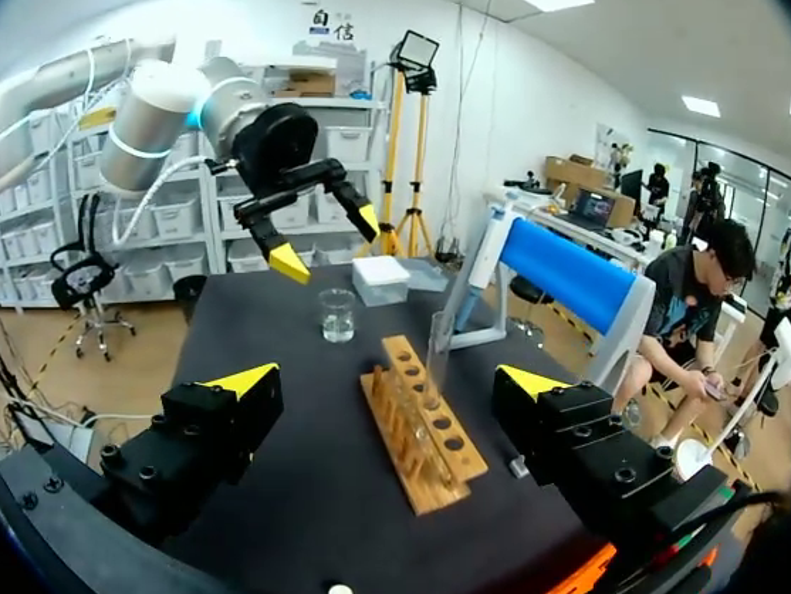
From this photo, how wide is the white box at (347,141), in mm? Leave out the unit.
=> 248
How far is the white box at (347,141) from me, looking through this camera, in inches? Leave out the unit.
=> 70.7
